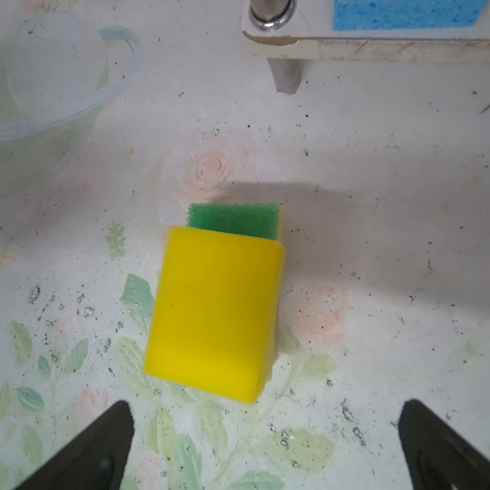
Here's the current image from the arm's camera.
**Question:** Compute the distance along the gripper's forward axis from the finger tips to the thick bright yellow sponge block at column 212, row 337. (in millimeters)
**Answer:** About 60 mm.

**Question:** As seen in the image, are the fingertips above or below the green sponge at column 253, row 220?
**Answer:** Below.

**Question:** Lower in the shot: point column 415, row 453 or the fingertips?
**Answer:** Point column 415, row 453.

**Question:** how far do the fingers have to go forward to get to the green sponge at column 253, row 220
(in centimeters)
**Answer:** About 12 cm.

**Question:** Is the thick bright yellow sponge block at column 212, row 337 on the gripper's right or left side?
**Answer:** Left.

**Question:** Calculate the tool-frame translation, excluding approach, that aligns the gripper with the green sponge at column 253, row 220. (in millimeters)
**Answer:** Left 7 mm and up 24 mm.

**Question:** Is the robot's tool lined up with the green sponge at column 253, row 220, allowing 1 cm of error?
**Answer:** No.

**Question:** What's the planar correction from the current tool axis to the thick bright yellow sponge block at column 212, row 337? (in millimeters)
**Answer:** Left 29 mm and down 21 mm.

